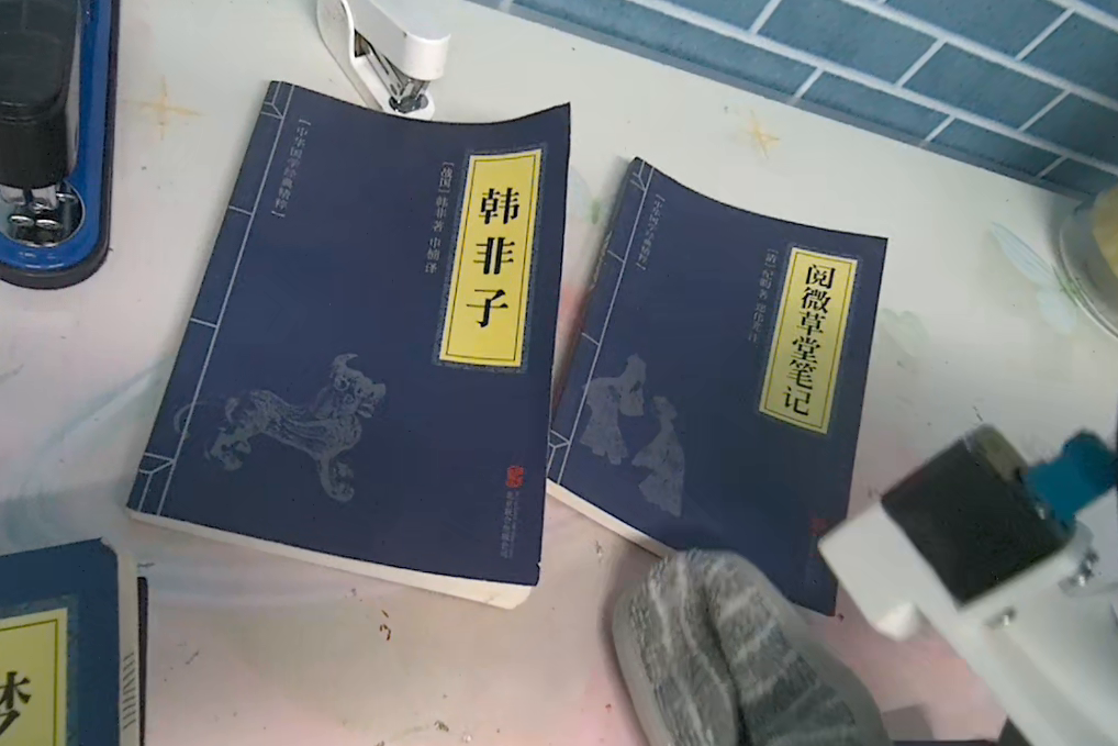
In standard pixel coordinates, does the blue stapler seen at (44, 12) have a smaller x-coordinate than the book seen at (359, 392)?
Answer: Yes.
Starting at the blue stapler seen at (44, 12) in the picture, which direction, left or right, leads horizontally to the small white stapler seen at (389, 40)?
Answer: Right.
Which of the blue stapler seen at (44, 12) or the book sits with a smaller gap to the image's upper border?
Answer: The blue stapler.
